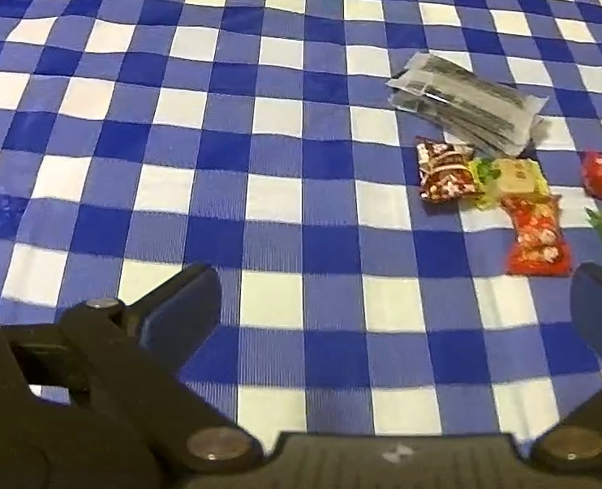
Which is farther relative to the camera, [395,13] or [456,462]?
[395,13]

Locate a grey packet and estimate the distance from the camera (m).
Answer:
(466,103), 0.328 m

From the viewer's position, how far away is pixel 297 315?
10.79 inches

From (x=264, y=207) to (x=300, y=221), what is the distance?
0.77 inches

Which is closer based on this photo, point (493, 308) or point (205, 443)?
point (205, 443)

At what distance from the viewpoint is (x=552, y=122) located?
35.2 centimetres

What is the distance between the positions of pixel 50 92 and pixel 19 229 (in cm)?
9.3

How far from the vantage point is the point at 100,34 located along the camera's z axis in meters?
0.359

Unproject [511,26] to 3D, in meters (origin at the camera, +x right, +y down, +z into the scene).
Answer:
(0.154, -0.158, 0.404)

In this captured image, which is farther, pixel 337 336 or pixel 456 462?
pixel 337 336

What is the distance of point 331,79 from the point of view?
1.179 feet

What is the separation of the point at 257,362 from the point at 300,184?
0.101 metres

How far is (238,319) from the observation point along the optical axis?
27.0cm

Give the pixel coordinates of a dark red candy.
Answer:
[443, 172]

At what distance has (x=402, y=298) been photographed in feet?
0.929

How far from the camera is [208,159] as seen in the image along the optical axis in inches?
12.43

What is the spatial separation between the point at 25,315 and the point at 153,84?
0.157 metres

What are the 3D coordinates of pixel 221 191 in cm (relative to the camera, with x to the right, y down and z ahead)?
(-4.1, -2.6, 30.6)

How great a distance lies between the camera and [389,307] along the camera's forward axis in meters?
0.280
